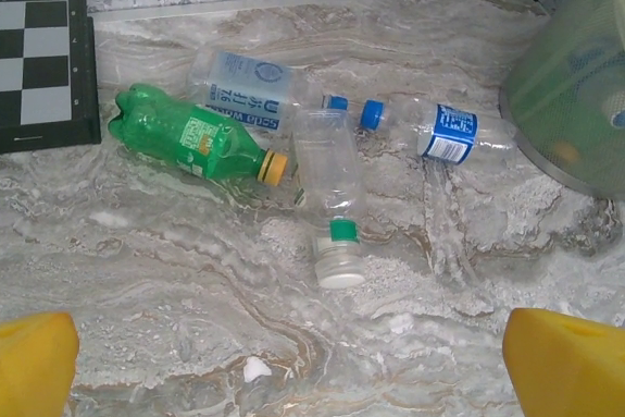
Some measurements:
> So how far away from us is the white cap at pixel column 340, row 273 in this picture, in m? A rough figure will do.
0.34 meters
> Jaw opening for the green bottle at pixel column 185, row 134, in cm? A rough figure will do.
6 centimeters
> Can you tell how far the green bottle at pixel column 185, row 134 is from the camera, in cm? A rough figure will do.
37 centimeters
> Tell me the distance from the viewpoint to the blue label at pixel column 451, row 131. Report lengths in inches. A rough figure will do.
17 inches
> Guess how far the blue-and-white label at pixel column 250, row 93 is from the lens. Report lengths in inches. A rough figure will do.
16 inches
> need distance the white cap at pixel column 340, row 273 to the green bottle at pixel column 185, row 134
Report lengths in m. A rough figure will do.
0.18 meters
